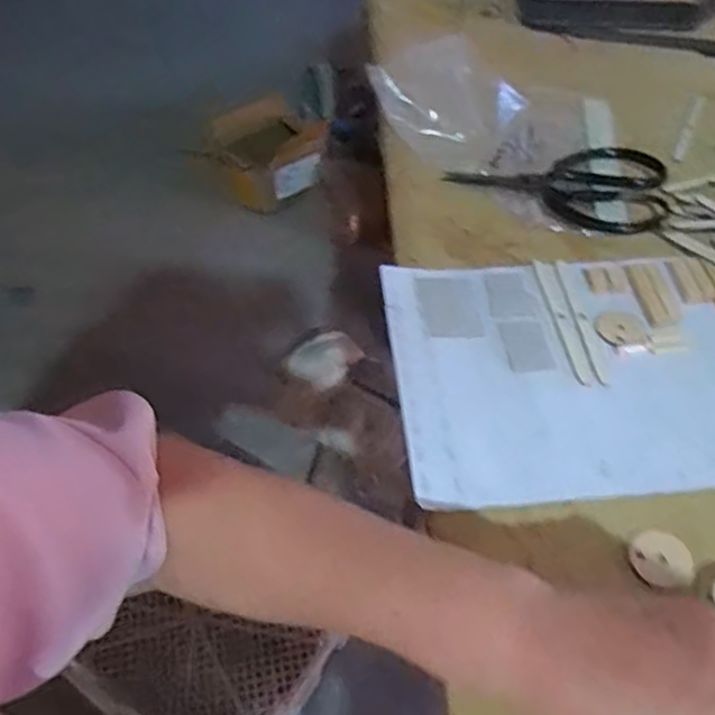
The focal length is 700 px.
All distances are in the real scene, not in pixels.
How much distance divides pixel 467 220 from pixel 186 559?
0.366 meters

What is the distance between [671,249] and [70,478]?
471mm

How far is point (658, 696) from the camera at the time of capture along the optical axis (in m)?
0.251

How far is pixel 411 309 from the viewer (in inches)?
20.06

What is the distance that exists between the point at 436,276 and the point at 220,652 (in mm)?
765

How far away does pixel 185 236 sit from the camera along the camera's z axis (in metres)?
1.772

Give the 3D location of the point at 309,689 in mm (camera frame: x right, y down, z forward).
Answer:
(-72, 494, 1046)

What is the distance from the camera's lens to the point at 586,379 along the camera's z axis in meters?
0.475

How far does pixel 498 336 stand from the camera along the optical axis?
1.649 ft

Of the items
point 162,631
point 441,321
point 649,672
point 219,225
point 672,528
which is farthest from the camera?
point 219,225

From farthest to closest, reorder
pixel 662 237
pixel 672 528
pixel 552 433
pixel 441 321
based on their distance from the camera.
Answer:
pixel 662 237 → pixel 441 321 → pixel 552 433 → pixel 672 528

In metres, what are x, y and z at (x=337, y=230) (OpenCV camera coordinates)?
(-0.050, -0.312, 1.724)

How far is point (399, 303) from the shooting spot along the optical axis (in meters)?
0.511

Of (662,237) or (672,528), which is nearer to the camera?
(672,528)

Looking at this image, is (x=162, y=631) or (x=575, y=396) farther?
(x=162, y=631)

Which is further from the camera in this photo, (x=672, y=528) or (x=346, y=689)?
(x=346, y=689)

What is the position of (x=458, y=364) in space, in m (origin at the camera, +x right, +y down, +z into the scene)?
(0.069, 0.005, 0.480)

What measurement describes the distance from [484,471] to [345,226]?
4.451ft

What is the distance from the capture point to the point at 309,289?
1.662m

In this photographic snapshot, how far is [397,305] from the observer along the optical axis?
0.509 meters

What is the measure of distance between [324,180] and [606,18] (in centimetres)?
97.8

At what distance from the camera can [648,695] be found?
0.253 meters

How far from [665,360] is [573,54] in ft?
1.458
